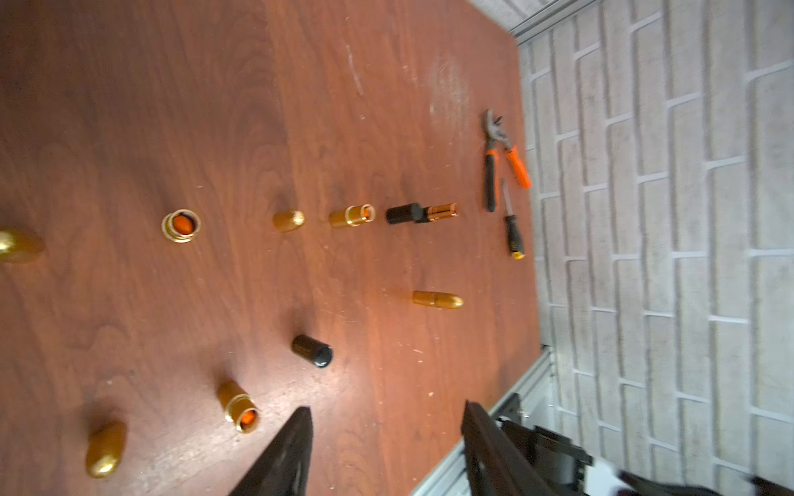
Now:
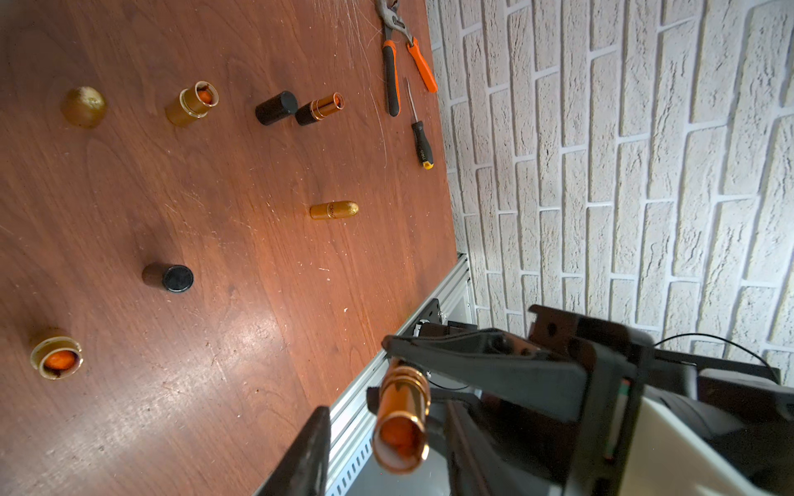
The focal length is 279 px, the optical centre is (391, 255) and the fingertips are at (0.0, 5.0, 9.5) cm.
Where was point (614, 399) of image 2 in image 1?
out of view
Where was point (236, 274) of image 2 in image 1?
[352, 349]
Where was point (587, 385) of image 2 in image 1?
out of view
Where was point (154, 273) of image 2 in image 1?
[302, 345]
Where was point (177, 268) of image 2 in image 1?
[325, 346]
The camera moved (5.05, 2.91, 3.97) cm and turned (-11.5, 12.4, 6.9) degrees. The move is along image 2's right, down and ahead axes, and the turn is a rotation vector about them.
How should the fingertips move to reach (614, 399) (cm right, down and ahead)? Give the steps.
Match in image 1: out of view, so can't triangulate
Depth ~ 11.8 cm
Right of the camera ~ 9.5 cm
Down from the camera ~ 5.7 cm
Offset = (right, down, depth) - fingertips = (9.5, 5.7, 11.8) - (0.0, 5.0, 9.5) = (9.5, 0.7, 2.3) cm
Between the fingers? no
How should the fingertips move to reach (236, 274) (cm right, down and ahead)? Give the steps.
Match in image 1: (352, 349)
Lens distortion: small
With the camera's turn undone = (352, 349) rotated by (11.5, -12.4, -6.9) degrees = (300, 300)
Disparity in x = 300 - 236 = 64 px
Pixels from centre = 300 - 391 = -91 px
Depth = (focal length * move right - pixels from centre * move ahead) / disparity = (279 * 5.05 - (-91) * 3.97) / 64 = (1408.95 - (-361.27)) / 64 = 1770.22 / 64 = 27.7 cm
Right of the camera = (x - centre x) * depth / focal length = (236 - 391) * 27.7 / 279 = -15.4 cm
Down from the camera = (y - centre y) * depth / focal length = (274 - 255) * 27.7 / 279 = 1.9 cm
Offset = (right, down, depth) - fingertips = (-15.4, 1.9, 27.7) - (0.0, 5.0, 9.5) = (-15.4, -3.1, 18.2) cm
Between the fingers? no
